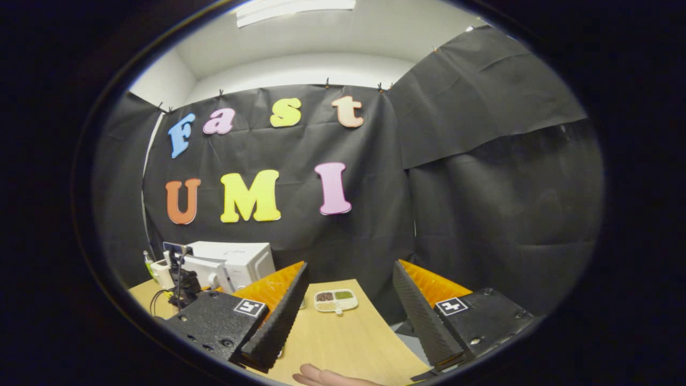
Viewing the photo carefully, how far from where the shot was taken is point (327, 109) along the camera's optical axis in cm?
98.0

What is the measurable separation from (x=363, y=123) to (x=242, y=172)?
812mm

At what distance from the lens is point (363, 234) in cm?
92.2

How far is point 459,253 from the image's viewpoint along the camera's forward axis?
0.60 metres

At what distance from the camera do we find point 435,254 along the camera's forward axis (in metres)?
0.73

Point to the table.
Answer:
(343, 338)

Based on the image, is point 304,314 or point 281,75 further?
point 281,75

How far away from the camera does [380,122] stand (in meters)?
1.01

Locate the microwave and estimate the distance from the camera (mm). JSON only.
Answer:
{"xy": [236, 260], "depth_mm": 444}

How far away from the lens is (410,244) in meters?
0.94

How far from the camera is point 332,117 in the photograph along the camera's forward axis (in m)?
0.97

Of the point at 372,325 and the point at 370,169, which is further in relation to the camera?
the point at 370,169

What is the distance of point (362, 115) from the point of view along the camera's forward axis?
3.293 feet

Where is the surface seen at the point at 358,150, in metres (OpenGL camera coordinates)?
(0.081, 0.300, -0.948)

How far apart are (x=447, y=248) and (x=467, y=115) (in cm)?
69.3

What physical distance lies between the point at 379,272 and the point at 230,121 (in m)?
1.42

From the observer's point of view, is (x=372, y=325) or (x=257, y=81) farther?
(x=257, y=81)

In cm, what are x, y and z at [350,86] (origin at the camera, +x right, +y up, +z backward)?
(4.2, 94.5, -103.3)

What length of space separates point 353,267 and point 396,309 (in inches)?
20.56
